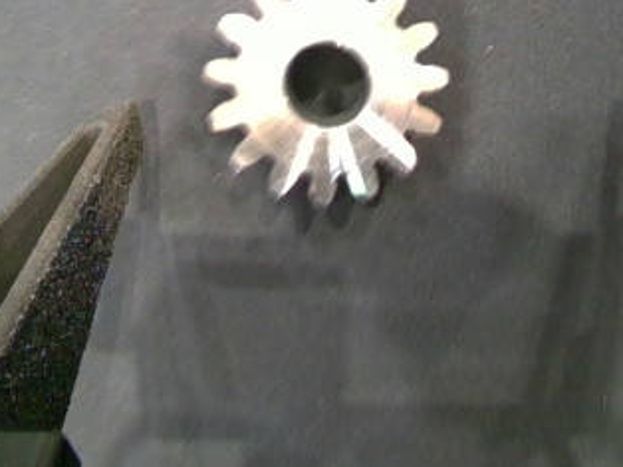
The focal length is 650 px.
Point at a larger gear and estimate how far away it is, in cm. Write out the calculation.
Pixel: (328, 80)
Opposite edges: (235, 93), (442, 68)
Apparent size = sqrt((442 - 235)^2 + (93 - 68)^2) = 209 px
Physical size: about 3.6 cm
Distance from the camera = focal length * physical size / apparent size = 650 * 3.6 / 209 = 11.2 cm
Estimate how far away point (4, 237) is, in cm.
8.9
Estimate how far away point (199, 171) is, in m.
0.14
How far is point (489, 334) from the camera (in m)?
0.15
